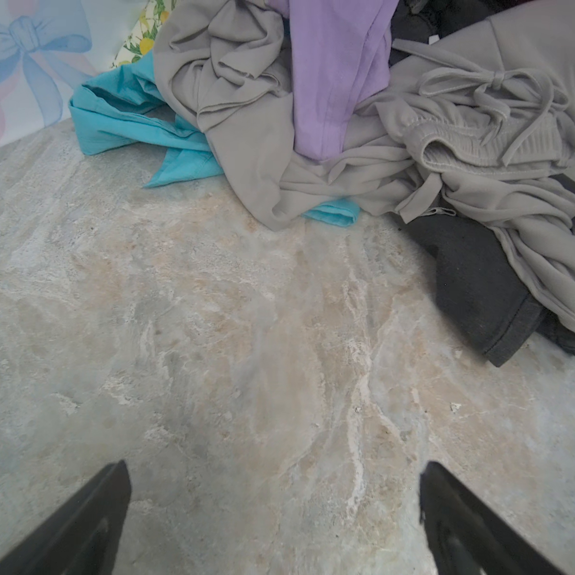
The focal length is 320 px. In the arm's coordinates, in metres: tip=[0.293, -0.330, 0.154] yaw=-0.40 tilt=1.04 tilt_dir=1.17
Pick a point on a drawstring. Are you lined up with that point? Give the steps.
Drawstring: pixel (445, 80)
Where the gripper would land, going straight down: (271, 502)
Gap right in the image ~ 0.161 m
Gap up in the image ~ 0.302 m
Image right, in the arm's axes = (cos(yaw), sin(yaw)) = (cos(-0.40), sin(-0.40)) = (0.921, -0.389)
Image up, in the arm's axes = (-sin(yaw), cos(yaw)) = (0.389, 0.921)
Move = gap right * image right + gap up * image up = 0.161 * (0.921, -0.389) + 0.302 * (0.389, 0.921) = (0.266, 0.216) m
New position = tip + move = (0.293, -0.330) + (0.266, 0.216) = (0.559, -0.114) m
Length of the move = sqrt(0.266**2 + 0.216**2) = 0.343 m
Lined up (within 0.02 m)? 0.343 >= 0.02, so no
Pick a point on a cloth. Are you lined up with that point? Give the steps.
Cloth: pixel (339, 30)
Where the gripper would land, going straight down: (271, 502)
Gap right in the image ~ 0.069 m
Gap up in the image ~ 0.351 m
Image right, in the arm's axes = (cos(yaw), sin(yaw)) = (cos(-0.40), sin(-0.40)) = (0.921, -0.389)
Image up, in the arm's axes = (-sin(yaw), cos(yaw)) = (0.389, 0.921)
Move = gap right * image right + gap up * image up = 0.069 * (0.921, -0.389) + 0.351 * (0.389, 0.921) = (0.200, 0.296) m
New position = tip + move = (0.293, -0.330) + (0.200, 0.296) = (0.493, -0.034) m
Length of the move = sqrt(0.200**2 + 0.296**2) = 0.357 m
Lined up (within 0.02 m)? 0.357 >= 0.02, so no
